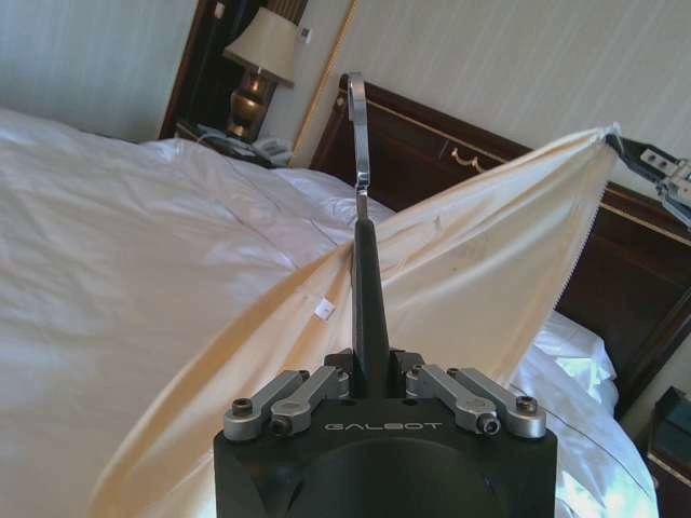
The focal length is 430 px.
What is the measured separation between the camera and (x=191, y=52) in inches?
130.92

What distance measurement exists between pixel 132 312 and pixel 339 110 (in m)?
1.940

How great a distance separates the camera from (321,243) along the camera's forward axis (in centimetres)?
121.7

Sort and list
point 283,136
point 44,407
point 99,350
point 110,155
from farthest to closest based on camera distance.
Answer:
point 283,136 > point 110,155 > point 99,350 > point 44,407

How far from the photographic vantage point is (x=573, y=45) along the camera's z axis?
1716 millimetres

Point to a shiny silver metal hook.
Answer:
(358, 130)

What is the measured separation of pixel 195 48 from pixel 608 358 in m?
3.463

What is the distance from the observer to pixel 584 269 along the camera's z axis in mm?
1656

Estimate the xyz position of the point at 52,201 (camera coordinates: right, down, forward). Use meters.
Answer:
(-0.618, -0.133, 0.882)

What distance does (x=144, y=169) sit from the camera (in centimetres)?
135.3

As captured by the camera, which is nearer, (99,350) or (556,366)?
(99,350)

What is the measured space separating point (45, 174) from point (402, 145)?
5.095 feet

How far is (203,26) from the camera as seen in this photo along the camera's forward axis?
3278 millimetres

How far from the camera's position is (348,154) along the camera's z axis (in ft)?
7.621

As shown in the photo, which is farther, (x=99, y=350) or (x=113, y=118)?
(x=113, y=118)

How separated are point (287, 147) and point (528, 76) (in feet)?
4.471

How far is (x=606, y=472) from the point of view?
2.486ft

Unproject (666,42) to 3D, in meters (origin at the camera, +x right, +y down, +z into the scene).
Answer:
(1.163, -0.811, 1.542)
